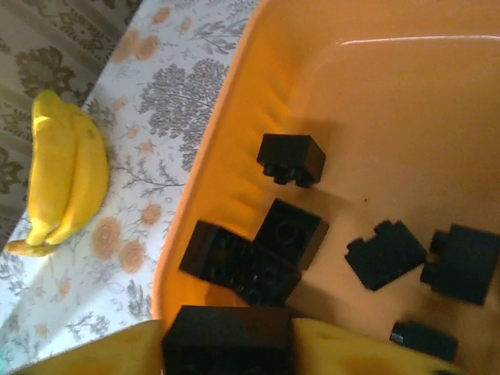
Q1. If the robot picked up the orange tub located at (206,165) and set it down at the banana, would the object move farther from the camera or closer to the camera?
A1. farther

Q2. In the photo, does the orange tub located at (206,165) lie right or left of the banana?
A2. right

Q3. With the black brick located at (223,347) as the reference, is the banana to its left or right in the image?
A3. left

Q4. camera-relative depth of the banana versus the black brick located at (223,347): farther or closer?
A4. farther

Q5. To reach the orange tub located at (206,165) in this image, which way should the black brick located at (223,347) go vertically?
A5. up

